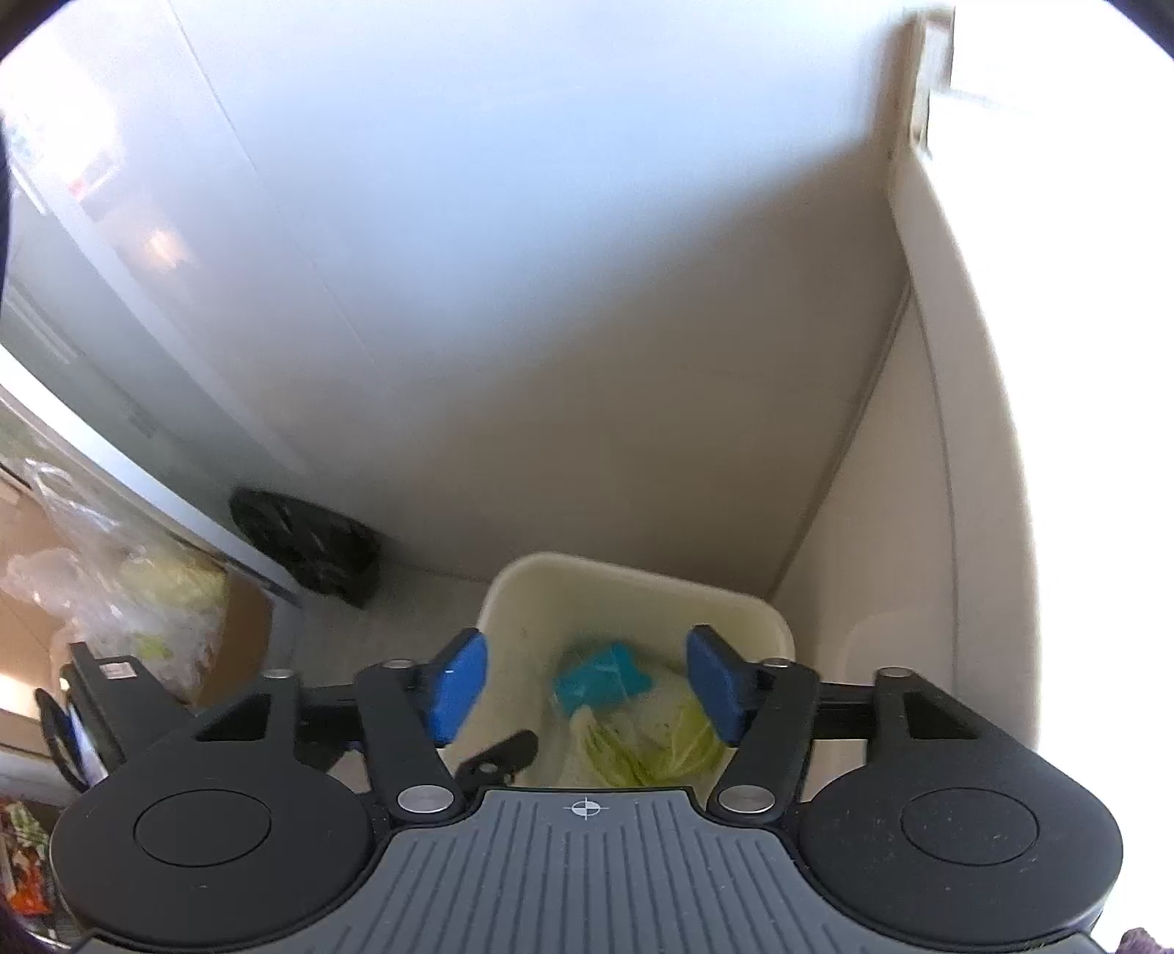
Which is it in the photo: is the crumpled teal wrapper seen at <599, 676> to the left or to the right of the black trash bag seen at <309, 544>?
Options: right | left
right
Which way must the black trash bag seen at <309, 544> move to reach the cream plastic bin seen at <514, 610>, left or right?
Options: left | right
right
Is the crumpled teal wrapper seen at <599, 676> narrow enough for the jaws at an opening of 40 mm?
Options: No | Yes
No
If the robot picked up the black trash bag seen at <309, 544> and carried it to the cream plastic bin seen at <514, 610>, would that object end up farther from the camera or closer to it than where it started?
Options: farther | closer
closer
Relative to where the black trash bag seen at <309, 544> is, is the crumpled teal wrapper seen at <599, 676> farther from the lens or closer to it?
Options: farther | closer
closer
